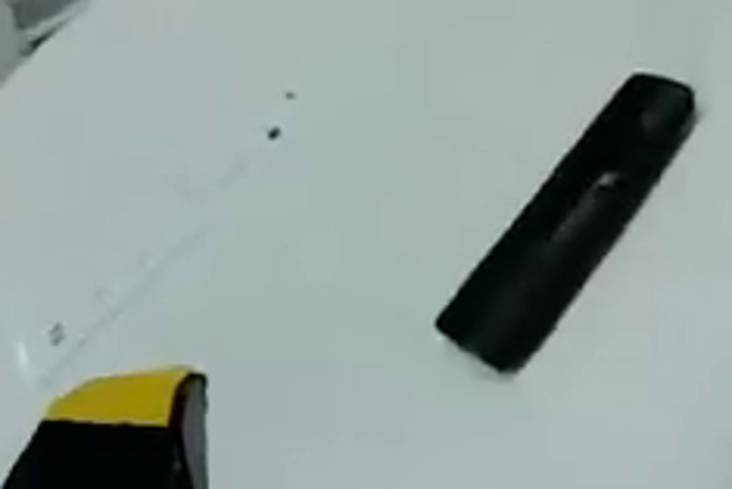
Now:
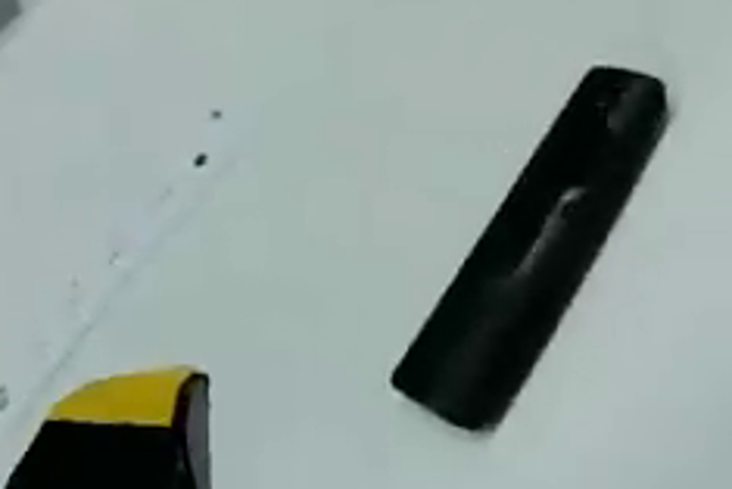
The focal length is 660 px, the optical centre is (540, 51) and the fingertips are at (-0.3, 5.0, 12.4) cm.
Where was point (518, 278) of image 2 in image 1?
[555, 244]
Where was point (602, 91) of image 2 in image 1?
[640, 95]
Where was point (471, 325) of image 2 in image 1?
[509, 282]
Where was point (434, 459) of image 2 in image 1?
[463, 401]
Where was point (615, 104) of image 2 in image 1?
[650, 106]
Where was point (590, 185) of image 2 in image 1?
[623, 171]
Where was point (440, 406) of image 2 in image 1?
[478, 347]
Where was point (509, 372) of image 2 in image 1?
[536, 325]
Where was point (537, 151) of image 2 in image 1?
[579, 140]
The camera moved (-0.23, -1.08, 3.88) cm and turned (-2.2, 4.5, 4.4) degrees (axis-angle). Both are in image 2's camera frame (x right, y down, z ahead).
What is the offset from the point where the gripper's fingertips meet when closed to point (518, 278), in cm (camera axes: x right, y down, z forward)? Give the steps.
Match in image 1: (555, 244)
Lens distortion: small
Corrected for the turn = (555, 244) rotated by (2.2, -4.5, -4.4) degrees = (517, 217)
Shift in y = 217 - 278 = -61 px
Pixels from centre = 217 - 51 = 166 px
Depth = (focal length × move down - pixels from centre × move ahead) / shift = (660 × (-1.08) - 166 × 3.88) / (-61) = (-712.8 - 644.08) / (-61) = -1356.88 / (-61) = 22.2 cm
Right of the camera ≈ -0.8 cm
Down from the camera ≈ 8.0 cm
From the fingertips = (right, down, depth) - fingertips = (-0.8, 8.0, 22.2) - (-0.3, 5.0, 12.4) = (-0.5, 3.0, 9.8) cm
Would closing now pinch that exact spot? no
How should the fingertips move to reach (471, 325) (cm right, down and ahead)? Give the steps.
Match in image 1: (509, 282)
Lens distortion: too large to triangulate
Depth ≈ 21.6 cm
Right of the camera ≈ -2.4 cm
Down from the camera ≈ 9.6 cm
From the fingertips = (right, down, depth) - fingertips = (-2.4, 9.6, 21.6) - (-0.3, 5.0, 12.4) = (-2.1, 4.6, 9.2) cm
Would closing now pinch that exact spot? no
